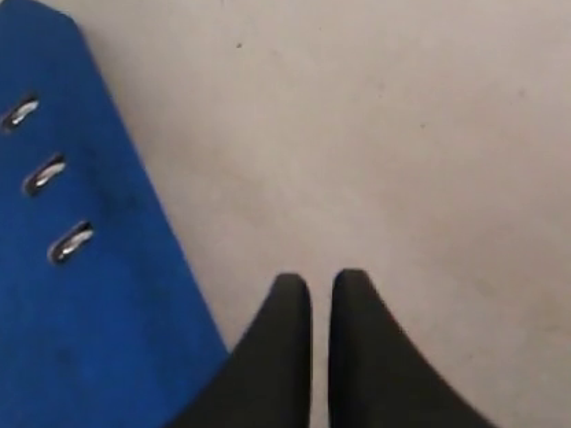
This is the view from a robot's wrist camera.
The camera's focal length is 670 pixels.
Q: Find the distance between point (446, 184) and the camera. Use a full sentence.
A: Point (446, 184) appears at a camera distance of 144 mm.
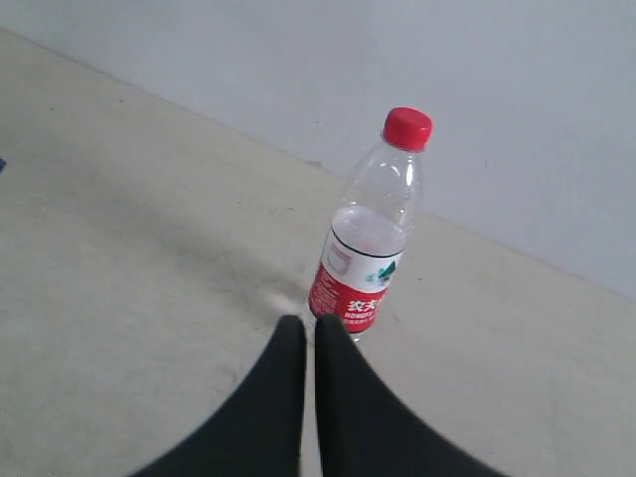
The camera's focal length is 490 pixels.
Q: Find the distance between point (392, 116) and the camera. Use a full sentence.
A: Point (392, 116) appears at a camera distance of 342 mm.
